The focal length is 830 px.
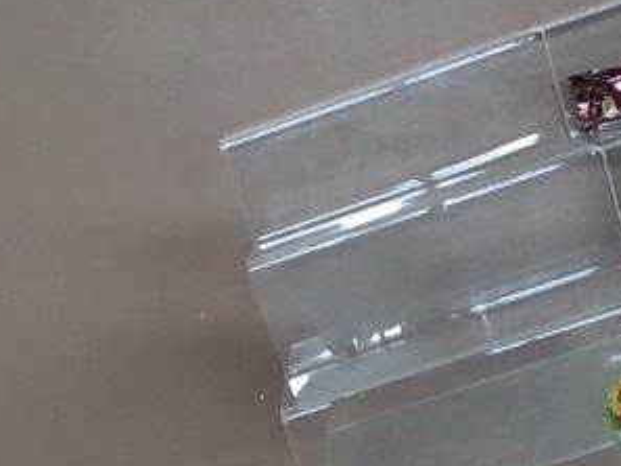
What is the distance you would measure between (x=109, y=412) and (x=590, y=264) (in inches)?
14.52

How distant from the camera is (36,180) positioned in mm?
598

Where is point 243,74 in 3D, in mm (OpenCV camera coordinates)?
(-47, -111, 576)

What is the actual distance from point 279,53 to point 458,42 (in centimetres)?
12.4

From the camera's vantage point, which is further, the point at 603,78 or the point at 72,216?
the point at 72,216

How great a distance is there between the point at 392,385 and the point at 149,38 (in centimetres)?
30.0

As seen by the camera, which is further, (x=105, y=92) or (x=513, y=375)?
(x=105, y=92)

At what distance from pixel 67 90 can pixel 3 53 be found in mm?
52

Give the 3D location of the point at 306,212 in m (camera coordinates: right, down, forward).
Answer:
(-0.003, -0.015, 0.589)

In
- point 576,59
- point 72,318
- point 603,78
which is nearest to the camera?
point 603,78

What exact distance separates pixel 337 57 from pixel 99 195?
0.197 metres

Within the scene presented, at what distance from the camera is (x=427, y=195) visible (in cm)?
57.7

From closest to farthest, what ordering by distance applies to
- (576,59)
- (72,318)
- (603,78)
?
1. (603,78)
2. (576,59)
3. (72,318)

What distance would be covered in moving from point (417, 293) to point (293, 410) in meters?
0.130

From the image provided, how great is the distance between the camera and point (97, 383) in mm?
625

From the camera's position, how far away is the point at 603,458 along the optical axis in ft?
2.007

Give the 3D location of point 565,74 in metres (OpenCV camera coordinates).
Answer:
(0.175, -0.109, 0.563)

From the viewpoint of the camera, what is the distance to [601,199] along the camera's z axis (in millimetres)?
581

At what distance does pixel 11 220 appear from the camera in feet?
1.982

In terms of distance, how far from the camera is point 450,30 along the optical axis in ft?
1.848

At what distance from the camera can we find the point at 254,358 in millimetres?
617

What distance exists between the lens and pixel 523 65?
56.4 centimetres

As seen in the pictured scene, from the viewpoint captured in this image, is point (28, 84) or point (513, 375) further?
point (28, 84)
